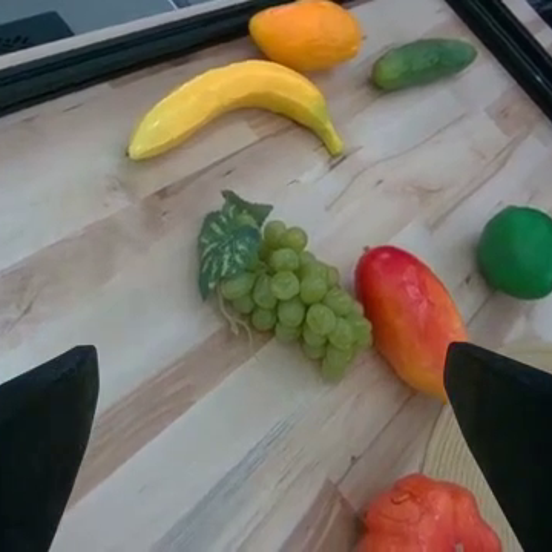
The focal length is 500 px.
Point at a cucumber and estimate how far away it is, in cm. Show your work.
Position in the image: (428, 60)
Endpoints: (418, 40), (429, 83)
Apparent size = √((429 − 418)² + (83 − 40)²) = 44 px
True size ≈ 4.5 cm
Distance = focal length × true size ÷ apparent size = 500 × 4.5 ÷ 44 = 51.1 cm
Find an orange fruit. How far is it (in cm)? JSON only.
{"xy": [305, 31], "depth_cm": 42.6}
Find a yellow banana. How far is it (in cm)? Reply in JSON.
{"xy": [255, 83], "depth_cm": 39.2}
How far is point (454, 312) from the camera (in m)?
0.344
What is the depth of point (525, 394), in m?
0.081
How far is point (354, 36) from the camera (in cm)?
45.6
